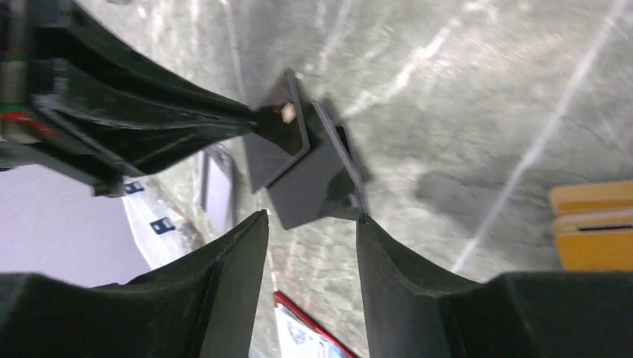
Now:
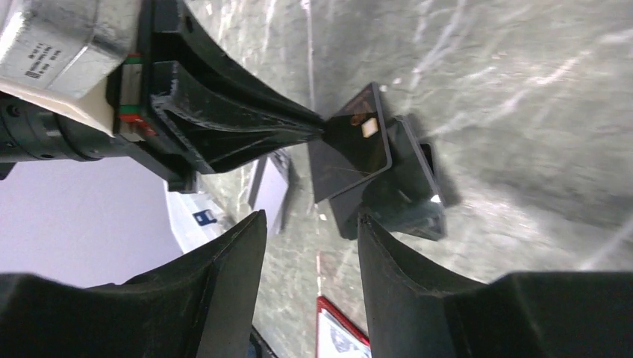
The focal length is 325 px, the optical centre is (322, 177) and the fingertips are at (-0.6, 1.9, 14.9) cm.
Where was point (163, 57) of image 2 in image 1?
[52, 54]
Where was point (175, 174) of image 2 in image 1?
[94, 178]
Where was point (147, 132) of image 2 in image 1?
[42, 132]
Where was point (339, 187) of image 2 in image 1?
[270, 175]
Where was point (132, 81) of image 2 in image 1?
[14, 79]
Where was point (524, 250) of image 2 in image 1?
[434, 220]
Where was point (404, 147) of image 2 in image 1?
[319, 129]
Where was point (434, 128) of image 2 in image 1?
[346, 110]
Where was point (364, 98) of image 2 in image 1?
[282, 86]
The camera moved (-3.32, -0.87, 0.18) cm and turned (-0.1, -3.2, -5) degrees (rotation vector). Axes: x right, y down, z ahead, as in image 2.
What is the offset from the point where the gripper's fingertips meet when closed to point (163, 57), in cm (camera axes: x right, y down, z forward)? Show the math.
In image 1: (52, 54)
Lens distortion: small
Without the rotation = (52, 54) rotated by (0.1, 3.2, 5) degrees = (92, 37)
Disparity in x = 92 - 163 = -71 px
Pixels from centre = 92 - 322 = -230 px
Depth = (focal length * move right - pixels from centre * move ahead) / disparity = (325 * (-3.32) - (-230) * 0.18) / (-71) = (-1079 - (-41.4)) / (-71) = -1037.6 / (-71) = 14.6 cm
Right of the camera = (x - centre x) * depth / focal length = (163 - 322) * 14.6 / 325 = -7.1 cm
Down from the camera = (y - centre y) * depth / focal length = (57 - 177) * 14.6 / 325 = -5.4 cm
From the fingertips = (right, down, depth) - fingertips = (-7.1, -5.4, 14.6) - (-0.6, 1.9, 14.9) = (-6.5, -7.3, -0.3) cm
Would the fingertips close on that exact spot? no
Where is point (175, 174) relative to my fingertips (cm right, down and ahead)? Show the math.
In image 1: (94, 178)
Lens distortion: small
Without the rotation = (94, 178) rotated by (0.1, 3.2, 5) degrees = (121, 159)
Disparity in x = 121 - 175 = -54 px
Pixels from centre = 121 - 322 = -201 px
Depth = (focal length * move right - pixels from centre * move ahead) / disparity = (325 * (-3.32) - (-201) * 0.18) / (-54) = (-1079 - (-36.18)) / (-54) = -1042.82 / (-54) = 19.3 cm
Right of the camera = (x - centre x) * depth / focal length = (175 - 322) * 19.3 / 325 = -8.7 cm
Down from the camera = (y - centre y) * depth / focal length = (174 - 177) * 19.3 / 325 = -0.2 cm
From the fingertips = (right, down, depth) - fingertips = (-8.7, -0.2, 19.3) - (-0.6, 1.9, 14.9) = (-8.1, -2.1, 4.4) cm
Would the fingertips close on that exact spot? no
